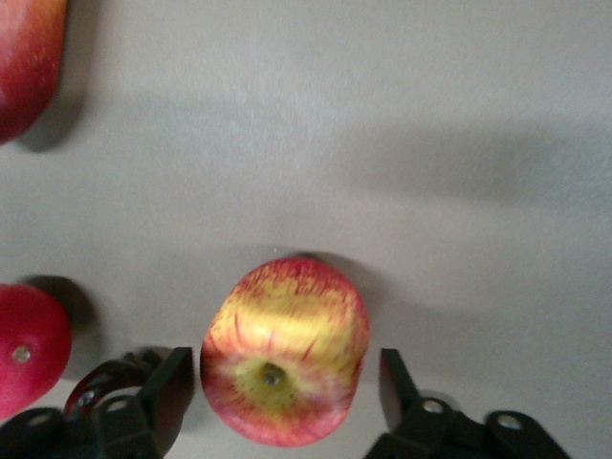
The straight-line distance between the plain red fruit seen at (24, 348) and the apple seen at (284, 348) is 153 mm.
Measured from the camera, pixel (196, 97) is 185 mm away.
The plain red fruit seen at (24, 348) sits 192 mm from the camera.
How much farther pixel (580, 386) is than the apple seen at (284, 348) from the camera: 42 mm.
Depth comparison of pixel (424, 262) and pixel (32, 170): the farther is pixel (32, 170).
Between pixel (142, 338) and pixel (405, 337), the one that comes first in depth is pixel (405, 337).
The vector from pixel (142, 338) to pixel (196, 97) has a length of 149 mm.
